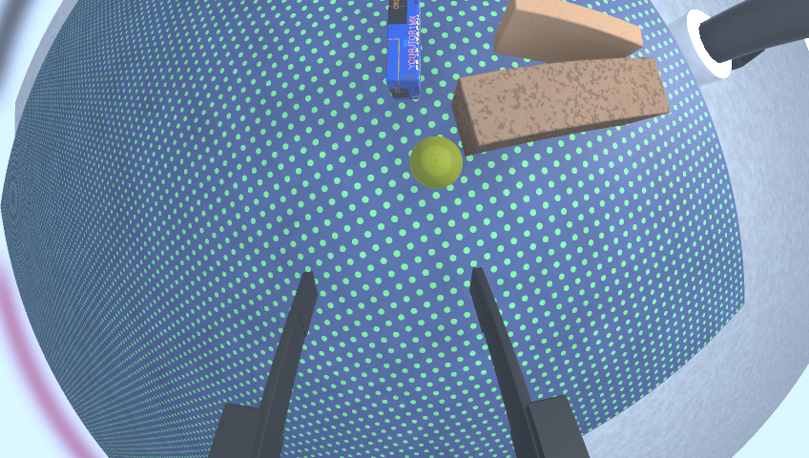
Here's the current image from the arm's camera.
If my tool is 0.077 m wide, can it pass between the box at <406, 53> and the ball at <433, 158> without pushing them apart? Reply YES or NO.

NO.

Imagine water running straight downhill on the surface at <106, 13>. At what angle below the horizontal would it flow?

Approx. 0°.

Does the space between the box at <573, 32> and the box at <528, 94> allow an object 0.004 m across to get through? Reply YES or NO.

YES.

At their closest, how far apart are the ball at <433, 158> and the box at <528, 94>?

Approx. 0.005 m.

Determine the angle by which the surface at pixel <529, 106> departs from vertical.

Approx. 90°.

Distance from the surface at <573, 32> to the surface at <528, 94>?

Approx. 0.070 m.

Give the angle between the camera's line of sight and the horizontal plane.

Approx. 80°.

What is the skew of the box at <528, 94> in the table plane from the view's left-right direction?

Approx. 14°.

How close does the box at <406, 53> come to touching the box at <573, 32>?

Approx. 0.063 m.

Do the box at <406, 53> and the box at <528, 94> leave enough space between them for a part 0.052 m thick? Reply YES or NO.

NO.

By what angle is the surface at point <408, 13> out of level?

Approx. 0°.

